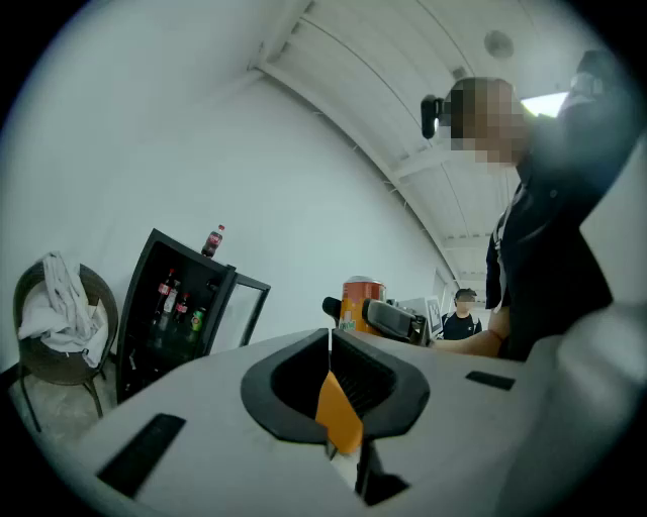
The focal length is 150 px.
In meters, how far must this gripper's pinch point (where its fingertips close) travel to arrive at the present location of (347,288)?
0.10

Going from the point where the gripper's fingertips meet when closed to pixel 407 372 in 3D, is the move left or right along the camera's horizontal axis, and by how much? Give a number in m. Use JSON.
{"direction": "right", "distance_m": 0.028}

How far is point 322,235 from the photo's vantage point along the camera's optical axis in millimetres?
1313

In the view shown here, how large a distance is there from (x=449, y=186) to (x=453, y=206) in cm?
42.6

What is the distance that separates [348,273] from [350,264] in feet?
0.30

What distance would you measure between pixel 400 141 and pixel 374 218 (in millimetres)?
1013

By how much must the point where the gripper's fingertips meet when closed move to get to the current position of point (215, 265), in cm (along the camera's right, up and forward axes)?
(-44.8, 2.2, 42.7)

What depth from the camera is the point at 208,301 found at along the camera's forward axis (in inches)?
25.45

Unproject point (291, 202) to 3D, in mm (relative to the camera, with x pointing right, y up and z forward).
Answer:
(-272, 441, 1168)

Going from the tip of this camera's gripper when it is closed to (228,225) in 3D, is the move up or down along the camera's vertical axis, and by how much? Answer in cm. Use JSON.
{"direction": "up", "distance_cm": 26.3}

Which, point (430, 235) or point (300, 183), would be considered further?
point (430, 235)

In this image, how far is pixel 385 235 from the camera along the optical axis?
6.061 feet

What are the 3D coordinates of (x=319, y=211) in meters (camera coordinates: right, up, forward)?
(-0.050, 0.406, 1.316)

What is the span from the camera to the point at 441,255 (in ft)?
10.24

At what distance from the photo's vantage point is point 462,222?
210.5cm

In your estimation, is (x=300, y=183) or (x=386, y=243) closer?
(x=300, y=183)

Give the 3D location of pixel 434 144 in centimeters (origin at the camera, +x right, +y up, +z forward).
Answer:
(124.5, 129.5, 129.7)

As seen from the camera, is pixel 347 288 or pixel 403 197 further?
pixel 403 197

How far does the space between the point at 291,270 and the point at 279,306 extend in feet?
0.92

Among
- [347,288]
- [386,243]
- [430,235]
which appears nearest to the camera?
[347,288]

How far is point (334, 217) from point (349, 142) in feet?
3.53

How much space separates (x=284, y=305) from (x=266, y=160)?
3.764 ft

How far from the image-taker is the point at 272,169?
108.7cm

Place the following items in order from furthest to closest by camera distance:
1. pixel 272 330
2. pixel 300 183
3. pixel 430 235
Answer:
pixel 430 235 → pixel 300 183 → pixel 272 330

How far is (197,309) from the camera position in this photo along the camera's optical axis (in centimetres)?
61.2

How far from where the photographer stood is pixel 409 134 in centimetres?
133.3

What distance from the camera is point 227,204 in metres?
0.90
